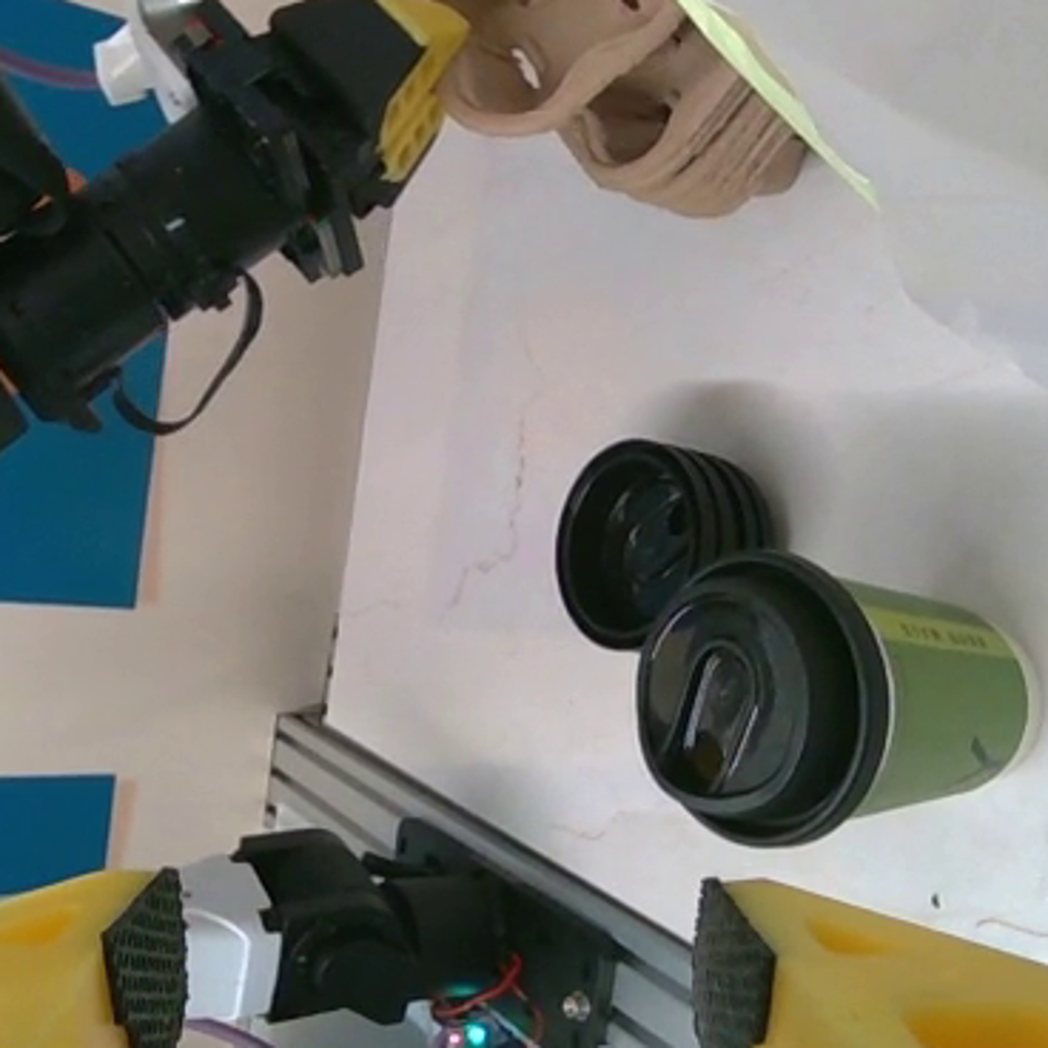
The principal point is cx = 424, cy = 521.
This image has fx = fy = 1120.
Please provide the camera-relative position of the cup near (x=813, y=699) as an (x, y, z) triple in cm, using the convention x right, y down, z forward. (10.7, 4.9, 30.7)
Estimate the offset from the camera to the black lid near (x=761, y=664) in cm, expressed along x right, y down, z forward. (9.7, 4.2, 32.3)
